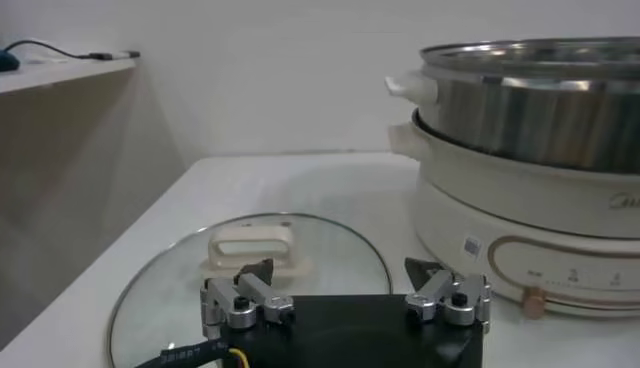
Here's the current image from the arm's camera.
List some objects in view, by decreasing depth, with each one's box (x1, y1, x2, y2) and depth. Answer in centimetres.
1. glass pot lid: [420, 37, 640, 81]; 39.7 cm
2. glass pot lid: [107, 213, 392, 368]; 33.0 cm
3. white electric cooker: [389, 122, 640, 318]; 26.9 cm
4. stainless steel steamer pot: [386, 37, 640, 174]; 22.2 cm

